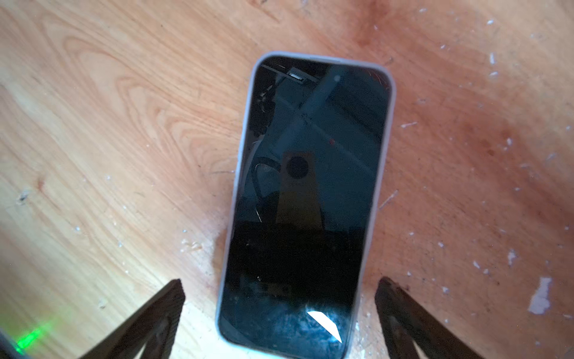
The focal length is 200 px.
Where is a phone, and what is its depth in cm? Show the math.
Position in the image: (317, 120)
Edges: (233, 194), (374, 217)
Size in pixels = √((374 − 233)² + (217 − 194)²) = 143 px
Real size ≈ 7.4 cm
Depth = focal length × real size / size in pixels = 200 × 7.4 / 143 = 10.3 cm
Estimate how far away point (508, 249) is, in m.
0.11
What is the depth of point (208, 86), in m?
0.12
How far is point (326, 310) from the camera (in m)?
0.11
